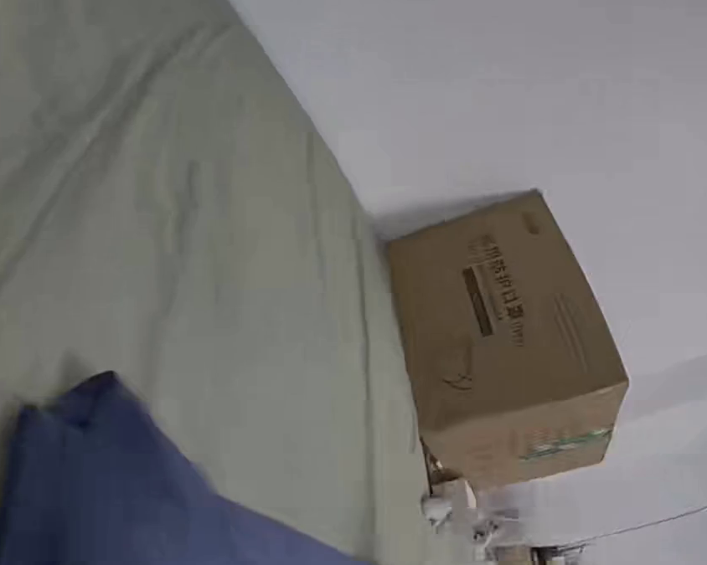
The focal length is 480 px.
need distance the surface at (3, 392) to the surface at (273, 177)
A) 262.9 cm
B) 147.5 cm
C) 46.5 cm
D) 82.8 cm
Answer:
C)
For this image, determine the depth of the surface at (315, 487).
A) 52.8 cm
B) 26.7 cm
C) 37.5 cm
Answer:
C)
I need to know: is the surface at (273, 177) nearer the camera than the surface at (182, 38) is?
A) Yes
B) No
Answer:
B)
